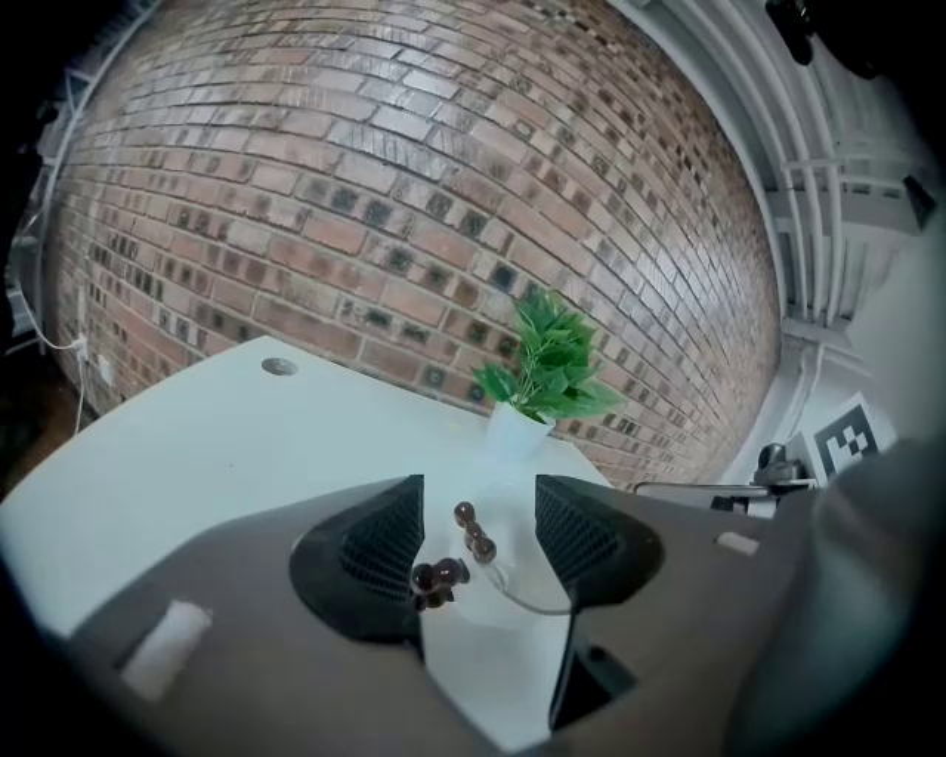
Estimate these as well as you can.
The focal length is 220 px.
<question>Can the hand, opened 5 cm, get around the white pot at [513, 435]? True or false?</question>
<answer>False.</answer>
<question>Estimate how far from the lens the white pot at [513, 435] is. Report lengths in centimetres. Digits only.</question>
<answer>34</answer>
